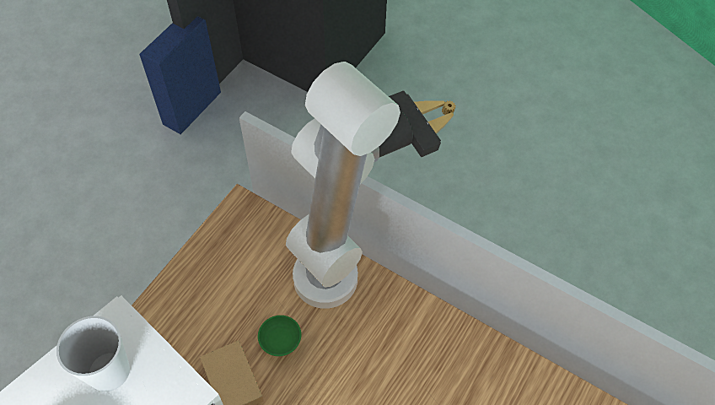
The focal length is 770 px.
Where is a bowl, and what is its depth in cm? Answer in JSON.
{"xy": [279, 335], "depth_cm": 145.0}
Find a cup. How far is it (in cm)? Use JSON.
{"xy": [94, 353], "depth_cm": 104.8}
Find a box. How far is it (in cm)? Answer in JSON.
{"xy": [232, 375], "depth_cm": 138.2}
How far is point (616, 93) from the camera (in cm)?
295.2
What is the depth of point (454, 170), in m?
2.75
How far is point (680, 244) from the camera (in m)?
2.60
